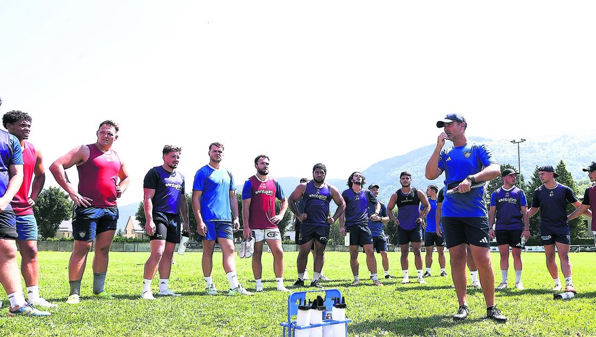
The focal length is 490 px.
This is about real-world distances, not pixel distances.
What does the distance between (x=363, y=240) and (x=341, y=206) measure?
3.62 ft

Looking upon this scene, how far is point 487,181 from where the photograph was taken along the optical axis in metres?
6.40

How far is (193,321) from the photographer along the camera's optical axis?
6143 millimetres

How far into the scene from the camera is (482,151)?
6.82 metres

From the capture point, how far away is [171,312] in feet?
22.6

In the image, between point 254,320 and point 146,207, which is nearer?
point 254,320

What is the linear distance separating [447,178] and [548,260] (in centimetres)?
461

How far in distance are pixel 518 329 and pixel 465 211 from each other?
1678mm

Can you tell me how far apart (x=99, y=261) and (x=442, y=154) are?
5.99 meters

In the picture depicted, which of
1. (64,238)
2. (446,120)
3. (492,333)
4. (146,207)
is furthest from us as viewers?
(64,238)

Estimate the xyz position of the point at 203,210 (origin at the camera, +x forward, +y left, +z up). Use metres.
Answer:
(9.57, 1.86, -0.82)

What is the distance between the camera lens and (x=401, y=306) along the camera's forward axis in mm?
7661

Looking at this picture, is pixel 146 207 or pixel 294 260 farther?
pixel 294 260

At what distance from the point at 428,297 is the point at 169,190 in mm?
5157

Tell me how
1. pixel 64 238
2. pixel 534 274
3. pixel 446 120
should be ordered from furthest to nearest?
pixel 64 238, pixel 534 274, pixel 446 120

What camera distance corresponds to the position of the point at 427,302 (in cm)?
811

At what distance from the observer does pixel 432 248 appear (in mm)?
14659

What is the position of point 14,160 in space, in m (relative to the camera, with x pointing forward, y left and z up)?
(6.09, 3.55, 0.10)

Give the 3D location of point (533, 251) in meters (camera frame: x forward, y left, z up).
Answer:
(61.24, -29.69, -10.39)

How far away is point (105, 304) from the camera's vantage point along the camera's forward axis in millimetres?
7404

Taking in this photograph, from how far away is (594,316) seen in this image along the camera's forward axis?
21.8 feet

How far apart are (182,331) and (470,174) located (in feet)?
14.0
